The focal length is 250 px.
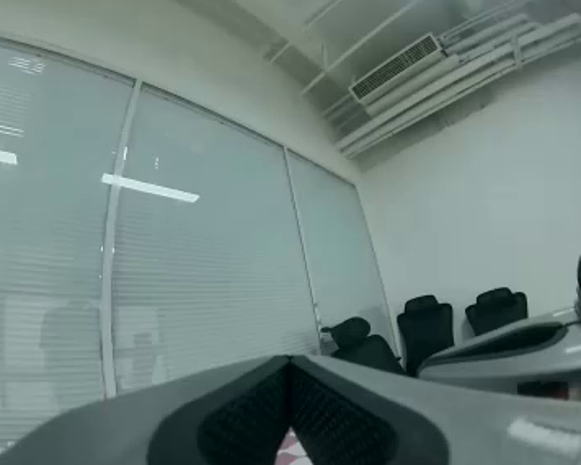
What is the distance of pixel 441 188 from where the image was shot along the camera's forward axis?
7.059 feet

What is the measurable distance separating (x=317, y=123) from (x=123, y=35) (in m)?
1.853

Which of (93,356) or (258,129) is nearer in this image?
(93,356)

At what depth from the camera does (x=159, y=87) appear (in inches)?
43.61

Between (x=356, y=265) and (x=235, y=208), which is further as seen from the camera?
(x=356, y=265)

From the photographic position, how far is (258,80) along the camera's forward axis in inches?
73.74

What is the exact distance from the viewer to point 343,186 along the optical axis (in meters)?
2.317

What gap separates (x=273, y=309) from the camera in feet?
3.907

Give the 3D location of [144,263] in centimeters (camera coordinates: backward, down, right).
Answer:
(-82.2, 11.5, -53.8)

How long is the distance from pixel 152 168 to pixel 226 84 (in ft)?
3.221

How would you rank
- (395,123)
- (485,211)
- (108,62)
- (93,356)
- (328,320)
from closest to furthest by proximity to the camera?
(93,356), (108,62), (328,320), (485,211), (395,123)

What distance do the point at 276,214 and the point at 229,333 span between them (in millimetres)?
745

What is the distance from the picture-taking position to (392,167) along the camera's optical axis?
99.83 inches

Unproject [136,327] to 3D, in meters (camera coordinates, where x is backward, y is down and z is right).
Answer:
(-0.725, 0.325, -0.524)

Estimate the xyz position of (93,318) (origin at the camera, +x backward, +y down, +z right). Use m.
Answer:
(-0.630, 0.276, -0.622)

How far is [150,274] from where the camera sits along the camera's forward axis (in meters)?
0.829

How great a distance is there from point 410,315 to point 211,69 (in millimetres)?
2573

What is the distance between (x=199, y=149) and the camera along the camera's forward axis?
1.203 m

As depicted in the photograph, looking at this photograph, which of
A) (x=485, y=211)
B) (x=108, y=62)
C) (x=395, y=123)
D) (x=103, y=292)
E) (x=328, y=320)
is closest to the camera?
(x=103, y=292)

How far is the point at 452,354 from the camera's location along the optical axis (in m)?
0.141

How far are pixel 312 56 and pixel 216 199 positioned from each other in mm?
1802

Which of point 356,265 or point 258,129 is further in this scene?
point 356,265

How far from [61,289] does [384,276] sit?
236.9 centimetres
